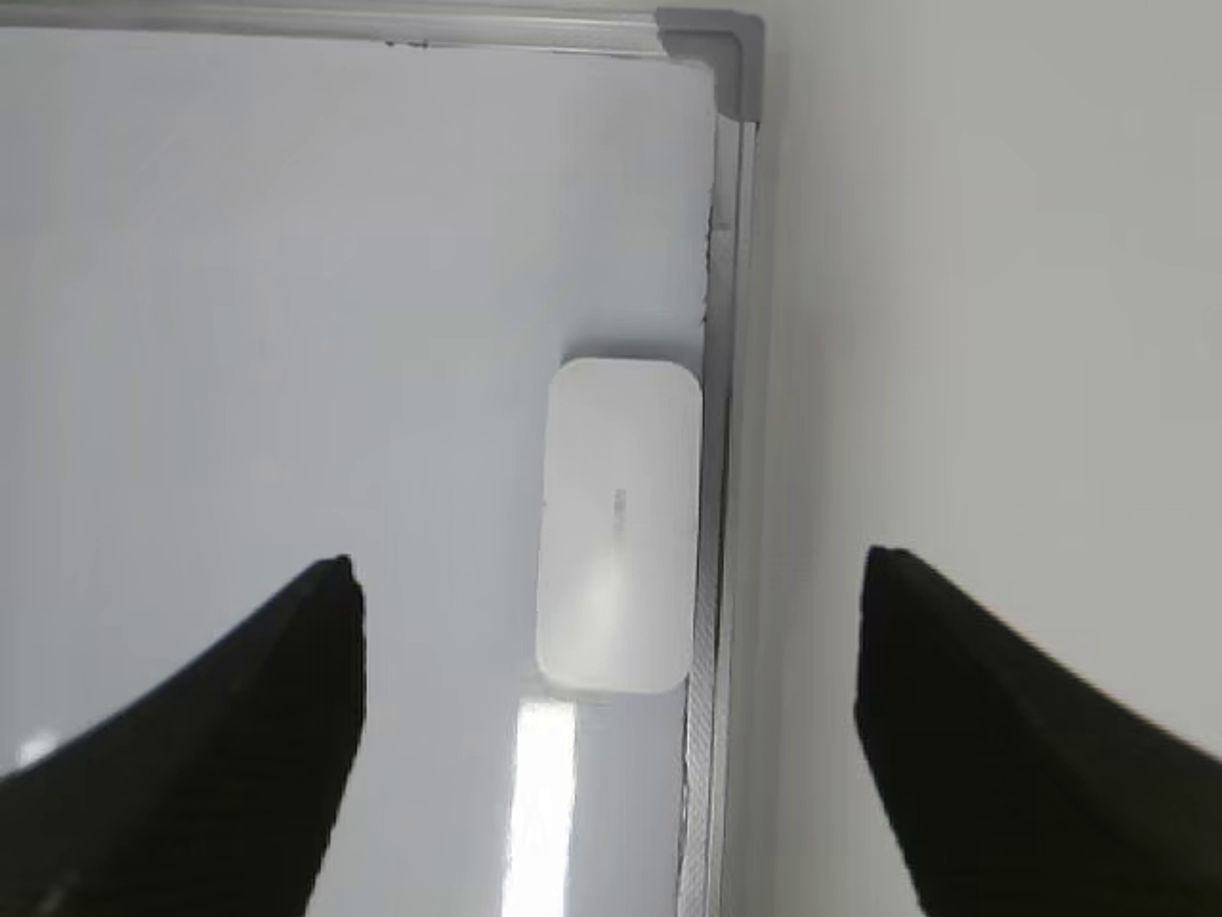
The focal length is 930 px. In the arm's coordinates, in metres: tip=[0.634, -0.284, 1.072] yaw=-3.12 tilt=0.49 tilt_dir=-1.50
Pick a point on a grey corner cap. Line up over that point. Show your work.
Grey corner cap: at (722, 39)
Going straight down, the gripper lands at: (613, 523)
Error right in the picture ≈ 0.048 m
Error up in the picture ≈ 0.205 m
Picture right, in the arm's axes = (cos(yaw), sin(yaw)) = (cos(-3.12), sin(-3.12)) = (-1.000, -0.022)
Picture up, in the arm's axes = (-sin(yaw), cos(yaw)) = (0.022, -1.000)
Move = error right * picture right + error up * picture up = 0.048 * (-1.000, -0.022) + 0.205 * (0.022, -1.000) = (-0.043, -0.206) m
New position = tip + move = (0.634, -0.284) + (-0.043, -0.206) = (0.591, -0.490) m
Length of the move = sqrt((-0.043)^2 + (-0.206)^2) = 0.210 m
Lined up to begin with (within 0.02 m)? 0.210 >= 0.02, so no
